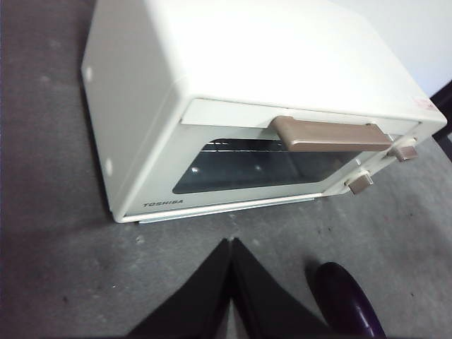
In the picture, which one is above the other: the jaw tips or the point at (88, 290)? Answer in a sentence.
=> The jaw tips appear above the point at (88, 290) in the picture.
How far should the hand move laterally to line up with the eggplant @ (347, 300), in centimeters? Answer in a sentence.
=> The lateral move that lines the hand up with the eggplant @ (347, 300) is 13.0 cm right.
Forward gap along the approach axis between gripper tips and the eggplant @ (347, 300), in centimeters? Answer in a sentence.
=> Counting only the direction the gripper points, the eggplant @ (347, 300) is ahead of the jaw tips by 18.4 cm.
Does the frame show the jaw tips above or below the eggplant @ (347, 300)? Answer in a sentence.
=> In the frame, the jaw tips are above the eggplant @ (347, 300).
